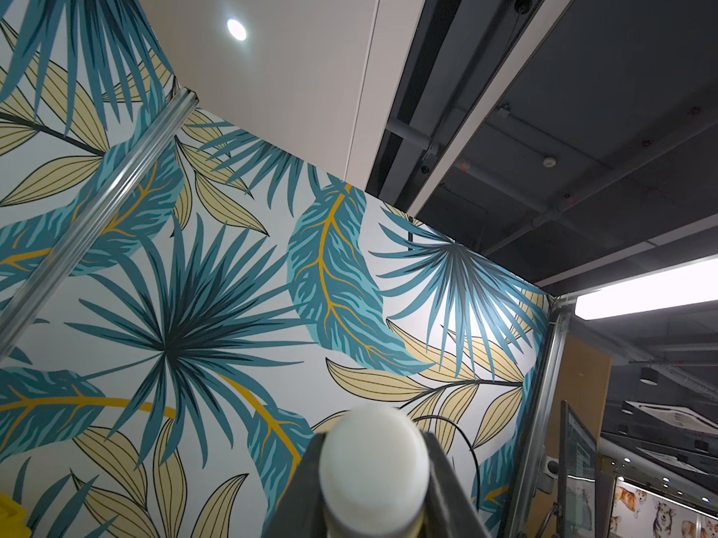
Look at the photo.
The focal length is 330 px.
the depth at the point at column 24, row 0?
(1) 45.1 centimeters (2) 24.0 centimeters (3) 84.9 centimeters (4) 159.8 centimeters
(1) 45.1 centimeters
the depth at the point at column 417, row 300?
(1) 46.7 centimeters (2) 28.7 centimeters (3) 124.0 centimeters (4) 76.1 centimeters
(4) 76.1 centimeters
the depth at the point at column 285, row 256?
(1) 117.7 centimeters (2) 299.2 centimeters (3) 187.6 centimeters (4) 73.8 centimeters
(4) 73.8 centimeters
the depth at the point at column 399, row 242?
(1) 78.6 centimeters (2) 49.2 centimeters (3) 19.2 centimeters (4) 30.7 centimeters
(1) 78.6 centimeters
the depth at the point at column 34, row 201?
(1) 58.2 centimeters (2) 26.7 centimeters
(1) 58.2 centimeters
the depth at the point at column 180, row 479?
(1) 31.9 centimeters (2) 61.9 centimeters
(2) 61.9 centimeters
